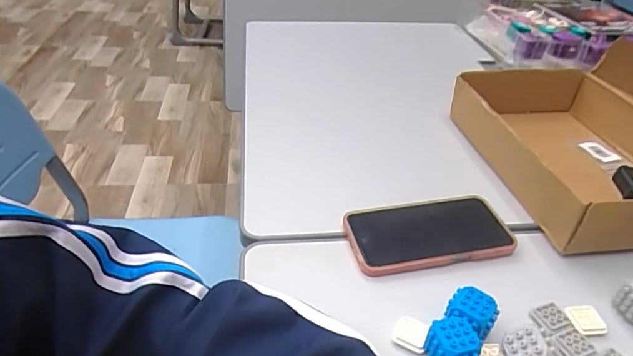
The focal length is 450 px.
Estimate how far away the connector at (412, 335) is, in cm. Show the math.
Edges: (393, 327), (425, 341)
Actual size across the view: about 2.9 cm
Apparent size = sqrt((425 - 393)^2 + (341 - 327)^2) = 35 px
Distance from the camera = focal length * actual size / apparent size = 450 * 2.9 / 35 = 37.3 cm
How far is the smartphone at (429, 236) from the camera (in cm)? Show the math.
Edges: (349, 246), (503, 221)
Actual size across the view: about 16.0 cm
Apparent size = sqrt((503 - 349)^2 + (246 - 221)^2) = 156 px
Distance from the camera = focal length * actual size / apparent size = 450 * 16.0 / 156 = 46.2 cm
